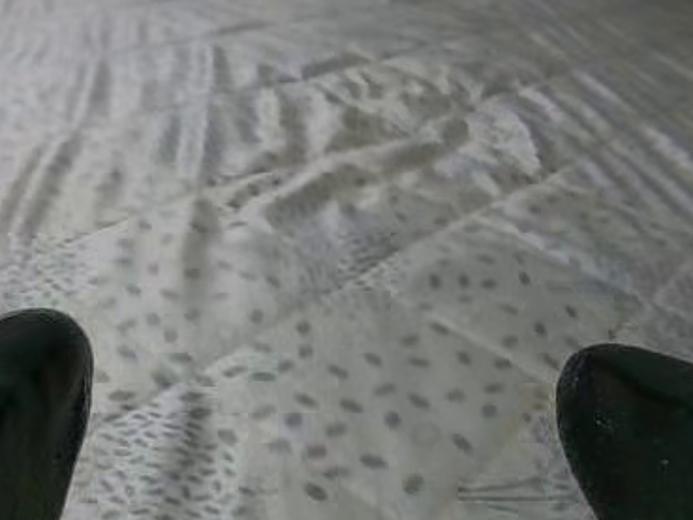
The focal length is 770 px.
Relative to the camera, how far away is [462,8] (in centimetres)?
82.6

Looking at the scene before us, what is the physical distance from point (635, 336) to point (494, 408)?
93mm

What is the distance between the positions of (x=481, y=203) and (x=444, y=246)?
0.061 metres

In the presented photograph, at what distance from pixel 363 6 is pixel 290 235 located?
468mm

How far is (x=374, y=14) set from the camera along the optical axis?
735mm

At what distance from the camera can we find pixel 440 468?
24.1cm

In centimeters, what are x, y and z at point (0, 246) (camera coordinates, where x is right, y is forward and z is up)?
(-14.2, 30.4, 0.5)

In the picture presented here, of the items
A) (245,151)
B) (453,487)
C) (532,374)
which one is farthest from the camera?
(245,151)

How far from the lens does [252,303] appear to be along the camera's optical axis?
30.0 cm

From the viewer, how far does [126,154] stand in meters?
0.395

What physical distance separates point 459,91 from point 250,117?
18.6cm

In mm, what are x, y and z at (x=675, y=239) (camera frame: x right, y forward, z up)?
(174, 423, 10)

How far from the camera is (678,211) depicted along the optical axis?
1.503 feet

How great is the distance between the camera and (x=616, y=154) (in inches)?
20.56

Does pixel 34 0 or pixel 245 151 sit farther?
pixel 34 0

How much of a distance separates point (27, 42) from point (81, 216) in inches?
9.67

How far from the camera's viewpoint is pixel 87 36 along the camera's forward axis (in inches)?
21.43

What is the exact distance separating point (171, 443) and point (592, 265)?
234 mm

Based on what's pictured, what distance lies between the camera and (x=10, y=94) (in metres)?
0.435

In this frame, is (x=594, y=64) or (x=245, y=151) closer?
(x=245, y=151)

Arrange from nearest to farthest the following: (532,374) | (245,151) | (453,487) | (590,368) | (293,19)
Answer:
(590,368) < (453,487) < (532,374) < (245,151) < (293,19)

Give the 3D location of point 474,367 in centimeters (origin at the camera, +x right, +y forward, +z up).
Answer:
(4.8, 29.1, -4.1)

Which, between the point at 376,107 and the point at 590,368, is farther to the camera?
the point at 376,107
